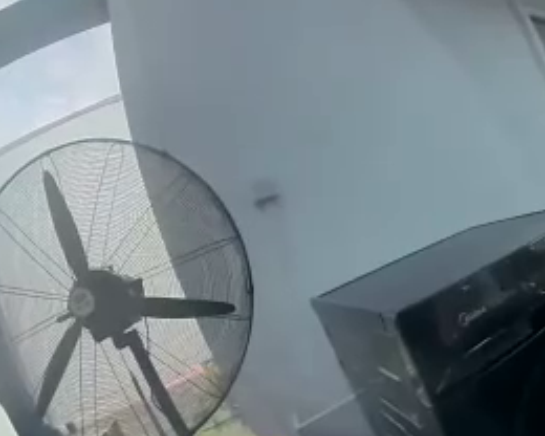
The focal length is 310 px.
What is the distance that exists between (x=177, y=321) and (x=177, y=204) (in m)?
0.309

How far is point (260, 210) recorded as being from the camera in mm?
1220

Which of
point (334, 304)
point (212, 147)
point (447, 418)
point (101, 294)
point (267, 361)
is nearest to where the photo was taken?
point (447, 418)

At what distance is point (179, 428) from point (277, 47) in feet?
4.730

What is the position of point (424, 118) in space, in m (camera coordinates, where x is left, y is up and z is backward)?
(-0.683, 0.503, -1.384)

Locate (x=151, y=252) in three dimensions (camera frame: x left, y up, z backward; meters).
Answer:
(0.316, -0.082, -0.865)

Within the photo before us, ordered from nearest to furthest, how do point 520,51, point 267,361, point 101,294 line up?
point 101,294, point 267,361, point 520,51

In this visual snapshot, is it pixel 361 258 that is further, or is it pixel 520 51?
pixel 520 51

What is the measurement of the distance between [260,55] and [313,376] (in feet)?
4.298

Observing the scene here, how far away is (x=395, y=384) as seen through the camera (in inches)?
16.87

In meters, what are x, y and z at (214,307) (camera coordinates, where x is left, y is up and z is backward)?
(0.151, -0.217, -0.810)

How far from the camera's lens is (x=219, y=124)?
127.4cm

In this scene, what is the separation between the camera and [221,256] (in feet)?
2.763

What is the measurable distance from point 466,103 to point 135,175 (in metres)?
1.537

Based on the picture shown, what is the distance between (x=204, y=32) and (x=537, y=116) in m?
1.921

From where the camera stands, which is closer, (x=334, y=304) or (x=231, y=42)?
(x=334, y=304)

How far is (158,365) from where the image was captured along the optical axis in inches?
33.42

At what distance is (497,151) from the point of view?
4.628ft

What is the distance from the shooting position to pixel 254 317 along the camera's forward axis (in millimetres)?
1133

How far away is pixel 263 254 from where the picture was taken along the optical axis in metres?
1.184

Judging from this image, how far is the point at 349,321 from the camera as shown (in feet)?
1.850

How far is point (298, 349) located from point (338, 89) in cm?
109.0

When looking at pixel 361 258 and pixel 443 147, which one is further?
pixel 443 147
